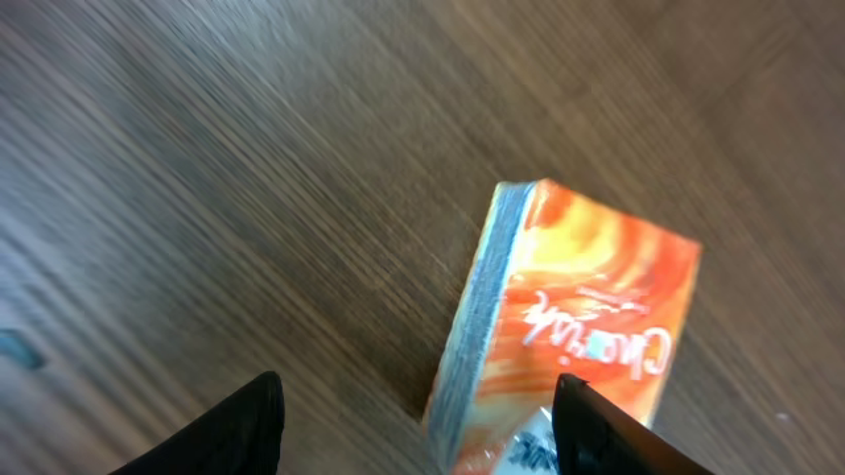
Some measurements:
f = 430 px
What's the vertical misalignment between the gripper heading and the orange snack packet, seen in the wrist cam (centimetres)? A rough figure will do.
Up by 2 cm

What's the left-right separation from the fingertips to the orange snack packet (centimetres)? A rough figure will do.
Right by 4 cm

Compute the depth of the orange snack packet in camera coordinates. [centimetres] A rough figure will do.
10 cm

